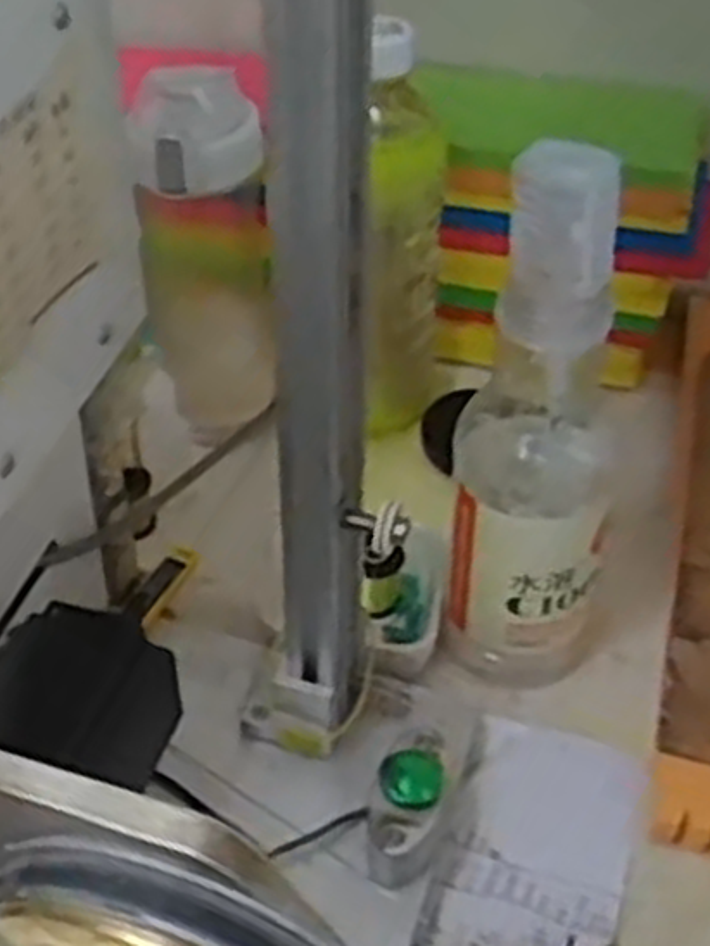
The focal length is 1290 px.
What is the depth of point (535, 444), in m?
0.47
